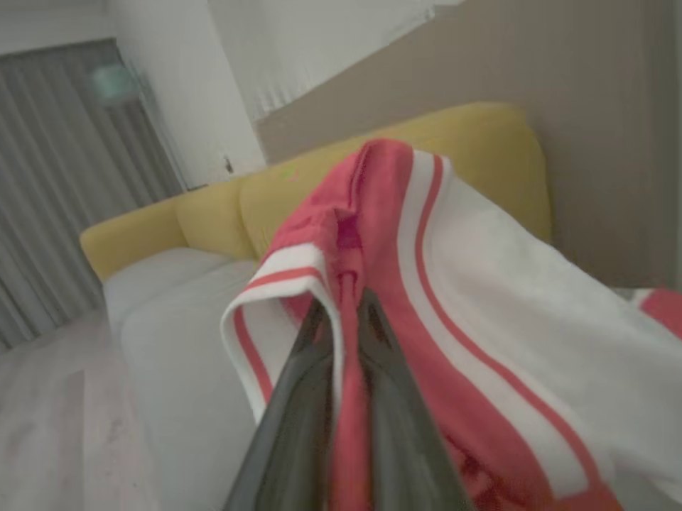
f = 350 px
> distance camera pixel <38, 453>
1.19 meters
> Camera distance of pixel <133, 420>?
1.22 meters
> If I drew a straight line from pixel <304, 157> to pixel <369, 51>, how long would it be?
0.58 meters
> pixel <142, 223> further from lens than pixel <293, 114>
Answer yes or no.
yes
